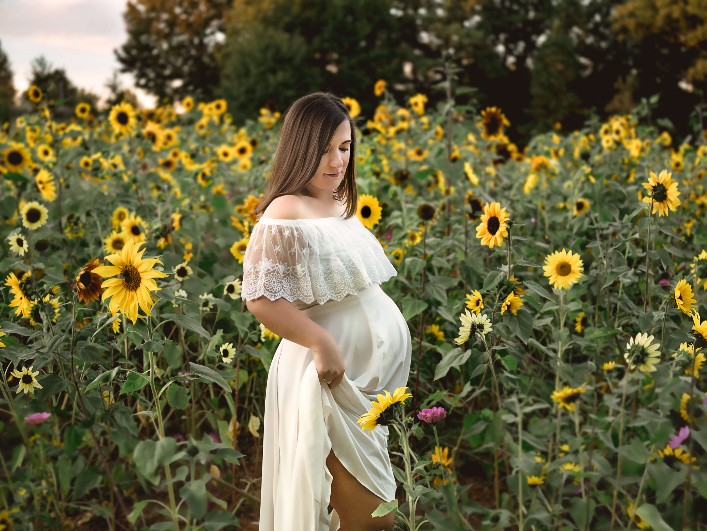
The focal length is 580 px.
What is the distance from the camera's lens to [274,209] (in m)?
1.54

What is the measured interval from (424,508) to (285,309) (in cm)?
70

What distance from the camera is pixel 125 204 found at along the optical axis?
9.94 ft

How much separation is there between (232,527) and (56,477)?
0.64 metres

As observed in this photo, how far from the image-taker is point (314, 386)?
1459 mm

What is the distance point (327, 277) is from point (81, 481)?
30.0 inches

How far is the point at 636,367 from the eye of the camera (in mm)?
1690

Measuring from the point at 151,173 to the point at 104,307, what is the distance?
1771mm

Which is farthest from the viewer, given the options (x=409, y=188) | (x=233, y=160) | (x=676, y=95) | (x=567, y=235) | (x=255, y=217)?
(x=676, y=95)

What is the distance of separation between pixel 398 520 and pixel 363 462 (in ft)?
0.55

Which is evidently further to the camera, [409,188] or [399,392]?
[409,188]

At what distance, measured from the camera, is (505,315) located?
1607 millimetres

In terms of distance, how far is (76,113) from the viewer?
16.5 ft

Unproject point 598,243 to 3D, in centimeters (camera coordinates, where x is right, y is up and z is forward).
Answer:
(82, 7, 193)

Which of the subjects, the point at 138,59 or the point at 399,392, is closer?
the point at 399,392

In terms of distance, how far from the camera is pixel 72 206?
321 cm

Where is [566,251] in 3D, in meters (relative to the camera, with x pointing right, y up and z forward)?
(0.93, 0.06, 2.50)

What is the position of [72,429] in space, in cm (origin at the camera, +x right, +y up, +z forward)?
(-65, -38, 136)

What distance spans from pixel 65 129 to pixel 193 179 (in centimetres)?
140

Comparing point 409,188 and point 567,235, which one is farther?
point 409,188

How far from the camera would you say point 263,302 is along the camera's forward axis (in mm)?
1435

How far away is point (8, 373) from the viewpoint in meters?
1.94

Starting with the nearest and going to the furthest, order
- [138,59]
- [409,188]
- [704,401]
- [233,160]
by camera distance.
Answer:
1. [704,401]
2. [409,188]
3. [233,160]
4. [138,59]
